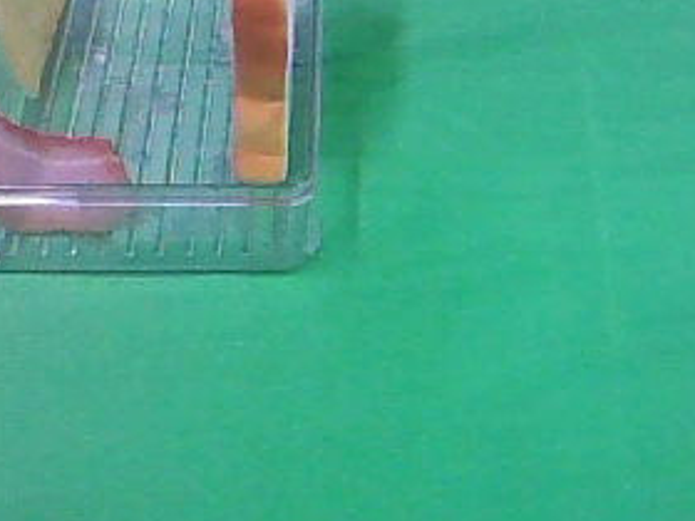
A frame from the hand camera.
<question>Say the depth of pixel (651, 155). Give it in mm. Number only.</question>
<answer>504</answer>
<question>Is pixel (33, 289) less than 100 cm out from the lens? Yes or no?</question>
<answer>Yes.</answer>
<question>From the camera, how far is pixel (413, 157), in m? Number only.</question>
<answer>0.503</answer>
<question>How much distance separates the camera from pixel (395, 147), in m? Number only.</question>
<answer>0.508</answer>
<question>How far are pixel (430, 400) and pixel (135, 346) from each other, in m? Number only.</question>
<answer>0.107</answer>
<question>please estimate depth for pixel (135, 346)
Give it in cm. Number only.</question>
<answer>44.2</answer>
